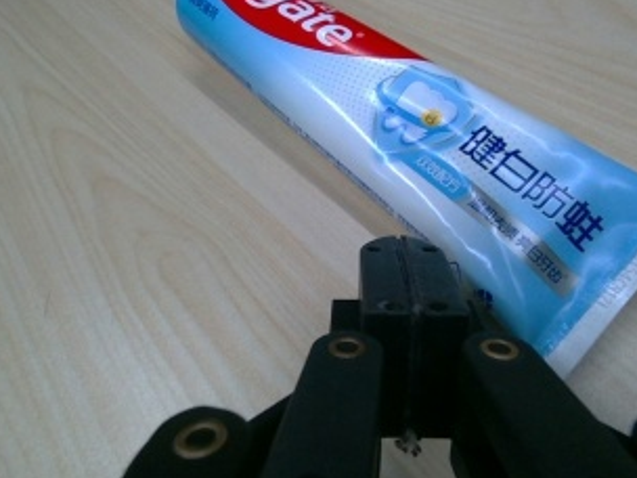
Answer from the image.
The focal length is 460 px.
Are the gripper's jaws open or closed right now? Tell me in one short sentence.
The gripper's jaws are closed.
Distance, point (242, 76) to the tube near (453, 154), in inches? Tell me briefly.
approx 3.2 in
Guess how far the tube near (453, 154) is from the lens. (Unit: inches) Tell me briefly.
Somewhere near 4.8 in.
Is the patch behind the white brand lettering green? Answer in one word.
Red
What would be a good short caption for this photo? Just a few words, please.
Robot gripper beside a toothpaste tube
